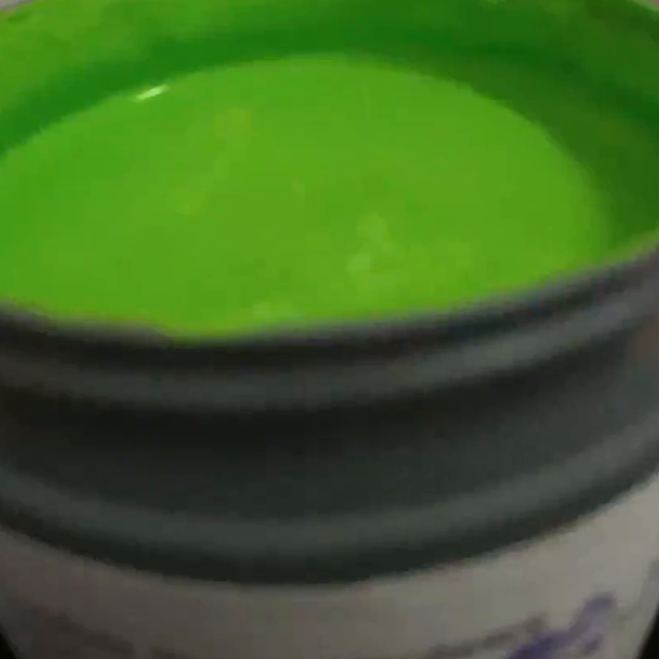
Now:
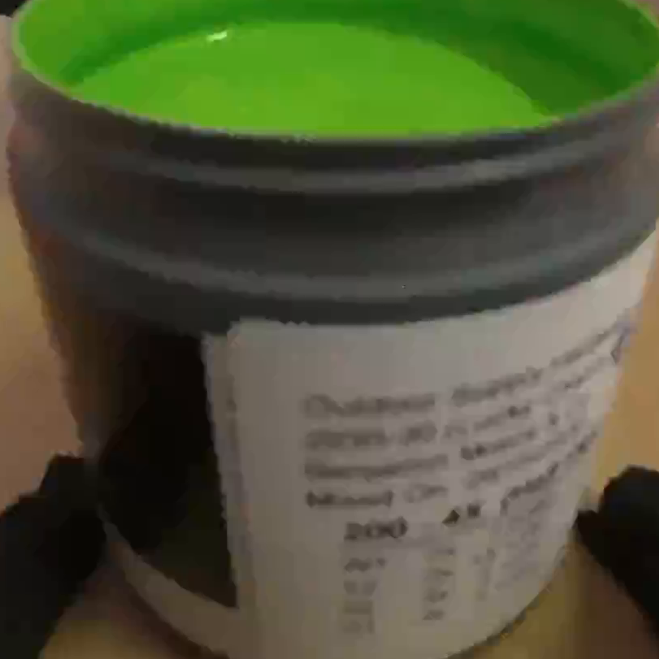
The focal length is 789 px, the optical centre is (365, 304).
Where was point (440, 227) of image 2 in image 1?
moved
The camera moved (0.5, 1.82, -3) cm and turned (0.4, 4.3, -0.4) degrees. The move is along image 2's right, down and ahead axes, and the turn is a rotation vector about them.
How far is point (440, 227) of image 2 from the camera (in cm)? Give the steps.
In image 1: it moved, so can't triangulate
Estimated depth ~ 6.0 cm
